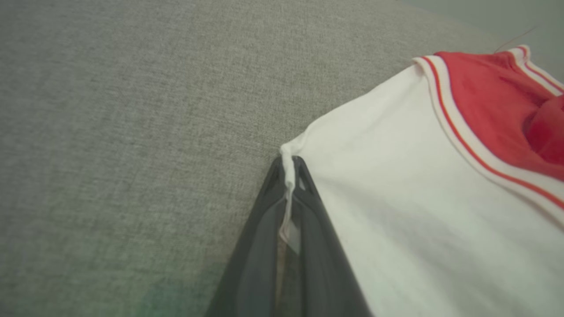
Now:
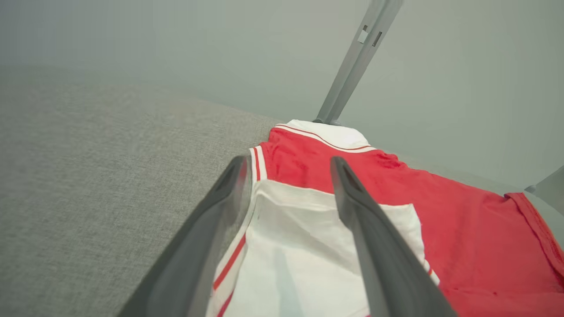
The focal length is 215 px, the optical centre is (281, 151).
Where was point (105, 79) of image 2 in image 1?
out of view
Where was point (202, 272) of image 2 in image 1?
on the gripper
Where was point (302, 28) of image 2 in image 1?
out of view
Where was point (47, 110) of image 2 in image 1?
out of view
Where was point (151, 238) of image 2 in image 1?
[221, 71]
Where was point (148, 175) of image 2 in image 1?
[200, 11]
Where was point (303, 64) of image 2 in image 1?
out of view
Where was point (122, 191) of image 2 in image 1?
[174, 25]
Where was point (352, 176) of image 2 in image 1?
on the gripper
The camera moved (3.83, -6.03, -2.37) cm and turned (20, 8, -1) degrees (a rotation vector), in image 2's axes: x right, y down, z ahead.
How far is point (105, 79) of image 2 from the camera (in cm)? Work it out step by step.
Same point in image 1: out of view, so can't triangulate
Estimated depth ~ 26.8 cm
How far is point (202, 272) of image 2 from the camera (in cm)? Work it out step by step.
Same point in image 1: it moves with the camera, so can't triangulate
Estimated depth ~ 6.0 cm
